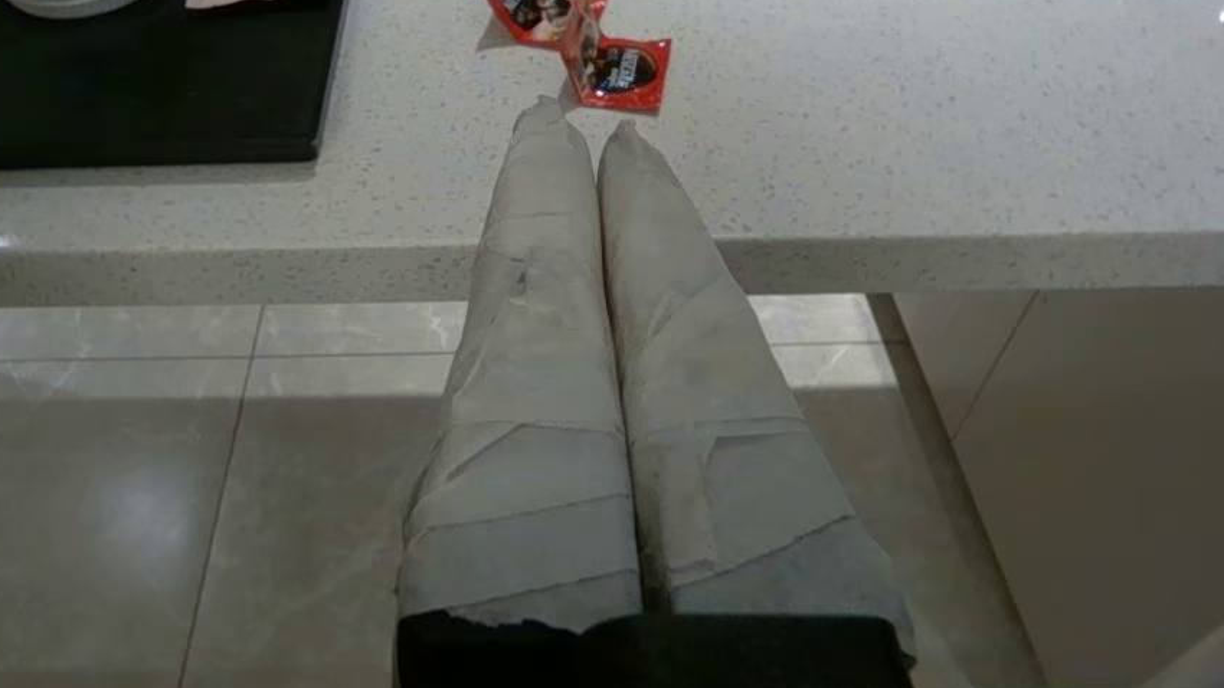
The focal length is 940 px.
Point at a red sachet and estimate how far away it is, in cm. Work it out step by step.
Position in the image: (615, 66)
Edges: (558, 50), (664, 84)
Size in pixels = √((664 − 558)² + (84 − 50)²) = 111 px
Real size ≈ 5.7 cm
Distance = focal length × real size / size in pixels = 940 × 5.7 / 111 = 48.3 cm
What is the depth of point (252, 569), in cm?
125.4
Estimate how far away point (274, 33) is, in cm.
50.8
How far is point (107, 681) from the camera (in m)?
1.147
